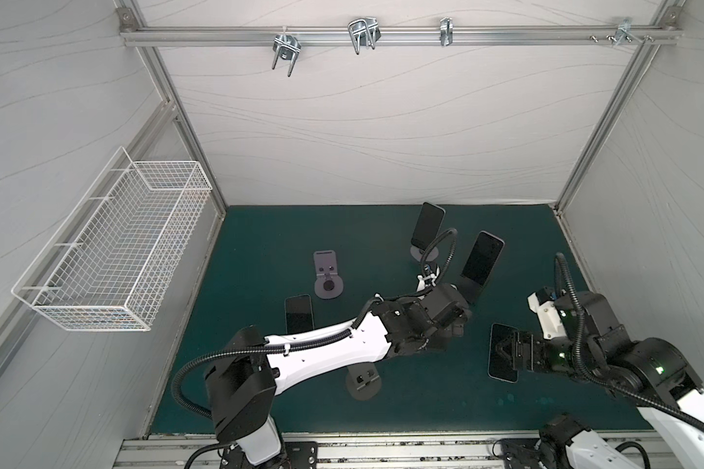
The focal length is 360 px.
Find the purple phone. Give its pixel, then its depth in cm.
(480, 266), 98.0 cm
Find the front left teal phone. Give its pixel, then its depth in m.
(501, 352), 0.665 m
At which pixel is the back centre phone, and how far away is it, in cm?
(430, 219), 101.3 cm
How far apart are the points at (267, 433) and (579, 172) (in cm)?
113.2
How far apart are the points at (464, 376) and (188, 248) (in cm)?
68.8
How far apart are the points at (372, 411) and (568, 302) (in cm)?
53.6
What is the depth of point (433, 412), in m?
0.825
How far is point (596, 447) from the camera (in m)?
0.617
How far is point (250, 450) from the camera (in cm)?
57.9
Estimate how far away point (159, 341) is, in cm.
91.2
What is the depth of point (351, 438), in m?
0.787
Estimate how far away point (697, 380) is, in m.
0.437
